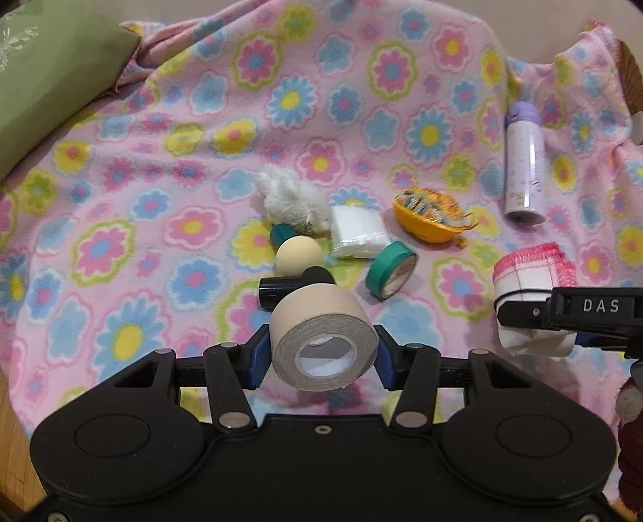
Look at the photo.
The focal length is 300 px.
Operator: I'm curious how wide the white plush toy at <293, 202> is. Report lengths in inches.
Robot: Roughly 1.7in.
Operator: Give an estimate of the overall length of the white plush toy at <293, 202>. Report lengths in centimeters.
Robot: Roughly 7.2cm.
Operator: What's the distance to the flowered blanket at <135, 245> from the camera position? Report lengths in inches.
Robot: Roughly 9.4in.
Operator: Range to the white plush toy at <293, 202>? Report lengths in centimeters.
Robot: Roughly 25.7cm.
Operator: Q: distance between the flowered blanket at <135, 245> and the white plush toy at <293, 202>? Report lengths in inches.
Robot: Roughly 6.1in.
